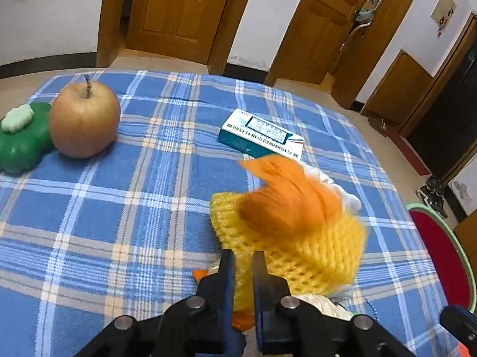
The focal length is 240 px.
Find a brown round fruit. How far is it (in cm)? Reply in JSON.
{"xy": [84, 117], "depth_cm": 14.2}
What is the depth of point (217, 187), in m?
0.204
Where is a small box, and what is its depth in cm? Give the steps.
Location: (245, 132)
Opposite edges: (224, 123), (300, 157)
Size in pixels = sqrt((300 - 224)^2 + (157 - 123)^2) = 83 px
Actual size ≈ 8.7 cm
Depth = focal length * actual size / size in pixels = 240 * 8.7 / 83 = 25.2 cm
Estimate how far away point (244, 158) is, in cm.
24.0
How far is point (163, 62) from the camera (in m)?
1.559
